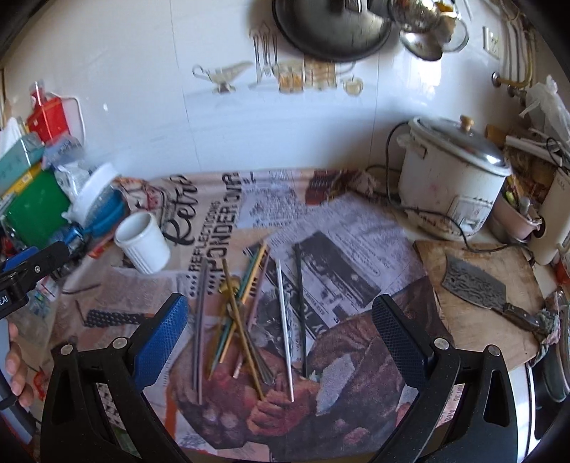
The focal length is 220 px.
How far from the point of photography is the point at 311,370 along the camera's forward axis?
0.25m

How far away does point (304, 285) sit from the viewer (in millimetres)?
345

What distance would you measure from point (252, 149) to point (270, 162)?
0.185 ft

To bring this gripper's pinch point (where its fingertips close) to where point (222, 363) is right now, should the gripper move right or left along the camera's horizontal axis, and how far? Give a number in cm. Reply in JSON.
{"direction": "left", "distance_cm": 7.8}

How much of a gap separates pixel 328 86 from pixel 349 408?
1.866 feet

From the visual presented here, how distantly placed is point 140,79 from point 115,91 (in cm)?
8.3

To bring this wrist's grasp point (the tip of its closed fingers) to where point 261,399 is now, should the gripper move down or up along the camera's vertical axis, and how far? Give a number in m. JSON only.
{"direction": "down", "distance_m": 0.170}

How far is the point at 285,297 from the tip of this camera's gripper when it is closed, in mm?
210

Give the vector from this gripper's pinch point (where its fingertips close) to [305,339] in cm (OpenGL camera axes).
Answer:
(3.6, -10.8, -15.0)

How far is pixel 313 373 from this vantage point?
24.4 cm

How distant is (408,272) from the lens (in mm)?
340

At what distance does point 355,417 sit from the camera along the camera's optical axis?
0.631 ft

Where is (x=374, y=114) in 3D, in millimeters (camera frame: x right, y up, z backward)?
(225, 282, -422)

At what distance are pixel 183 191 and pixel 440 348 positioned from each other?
2.010 ft

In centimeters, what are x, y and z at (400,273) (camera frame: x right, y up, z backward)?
(21.6, -6.7, -34.4)

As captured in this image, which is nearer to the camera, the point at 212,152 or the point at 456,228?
the point at 456,228

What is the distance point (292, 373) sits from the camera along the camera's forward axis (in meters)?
0.25

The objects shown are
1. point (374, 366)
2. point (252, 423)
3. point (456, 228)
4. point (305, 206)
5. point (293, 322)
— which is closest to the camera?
point (252, 423)

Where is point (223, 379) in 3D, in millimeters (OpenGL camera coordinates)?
(-74, -191, -241)

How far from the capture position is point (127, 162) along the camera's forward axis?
0.49 m

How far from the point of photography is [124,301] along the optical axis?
1.071 ft

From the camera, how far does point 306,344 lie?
274 mm

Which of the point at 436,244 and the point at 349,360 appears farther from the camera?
the point at 436,244

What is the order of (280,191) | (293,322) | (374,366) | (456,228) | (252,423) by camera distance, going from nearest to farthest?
(252,423) → (374,366) → (293,322) → (456,228) → (280,191)

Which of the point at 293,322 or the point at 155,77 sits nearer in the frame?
the point at 293,322

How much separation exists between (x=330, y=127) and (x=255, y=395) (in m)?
0.53

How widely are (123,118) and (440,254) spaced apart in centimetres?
79.1
